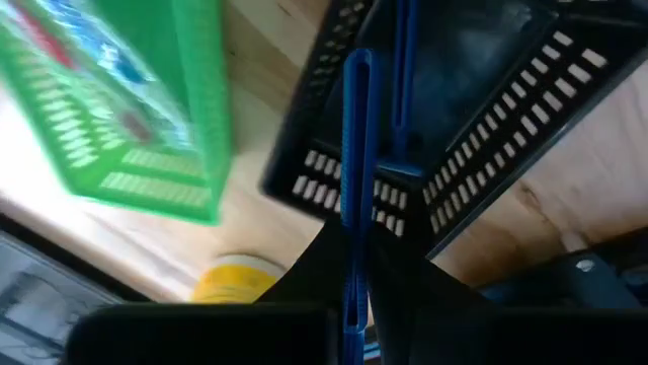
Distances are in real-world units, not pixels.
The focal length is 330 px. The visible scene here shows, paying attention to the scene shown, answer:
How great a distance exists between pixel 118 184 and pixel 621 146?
1.060 ft

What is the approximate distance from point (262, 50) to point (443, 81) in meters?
0.109

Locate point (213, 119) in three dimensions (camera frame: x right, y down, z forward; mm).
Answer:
(-67, -39, 194)

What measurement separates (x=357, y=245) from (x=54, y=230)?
0.420 metres

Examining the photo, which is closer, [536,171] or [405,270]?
[405,270]

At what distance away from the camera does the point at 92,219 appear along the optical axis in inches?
13.55

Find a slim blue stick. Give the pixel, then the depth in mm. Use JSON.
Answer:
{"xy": [354, 152], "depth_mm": 89}

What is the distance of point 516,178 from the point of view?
0.547ft

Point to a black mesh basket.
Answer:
(486,101)

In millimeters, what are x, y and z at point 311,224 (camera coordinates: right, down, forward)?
(-13, 33, 280)

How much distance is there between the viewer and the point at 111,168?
0.767 ft

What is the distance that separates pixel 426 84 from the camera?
0.616ft

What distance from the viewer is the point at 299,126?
0.184 m

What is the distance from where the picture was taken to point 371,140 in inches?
3.45

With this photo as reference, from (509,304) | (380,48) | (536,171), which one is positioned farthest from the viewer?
(509,304)

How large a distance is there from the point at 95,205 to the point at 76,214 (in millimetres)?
37

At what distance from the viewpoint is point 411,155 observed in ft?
0.708

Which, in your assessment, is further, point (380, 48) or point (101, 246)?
point (101, 246)

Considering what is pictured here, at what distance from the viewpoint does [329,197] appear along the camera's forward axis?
20.8 cm
